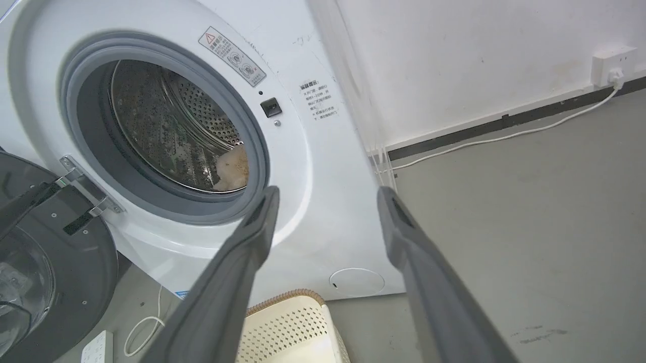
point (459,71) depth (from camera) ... 72.8 cm
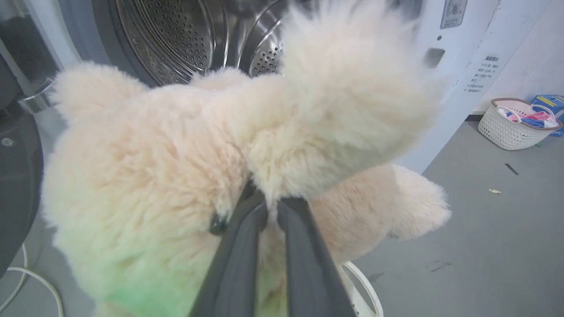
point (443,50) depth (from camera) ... 24.1 cm
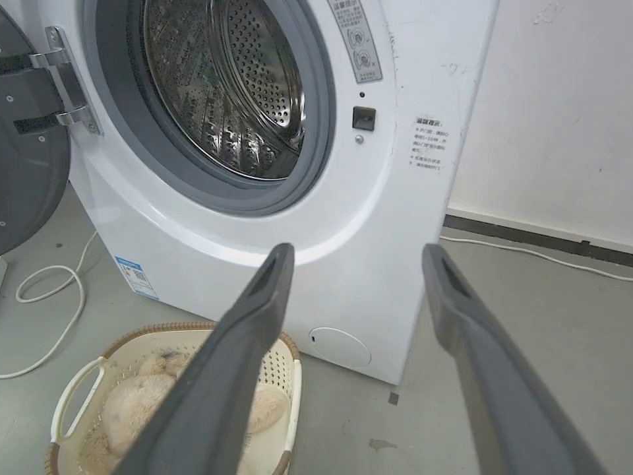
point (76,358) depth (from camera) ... 67.1 cm
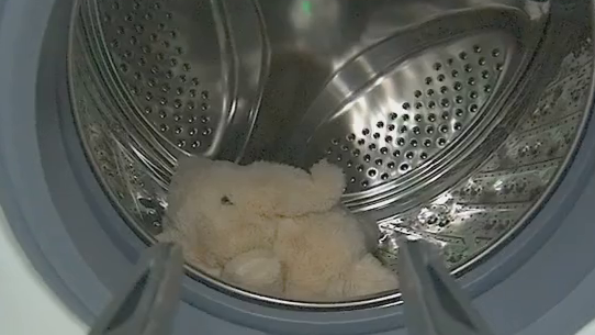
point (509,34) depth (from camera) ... 62.1 cm
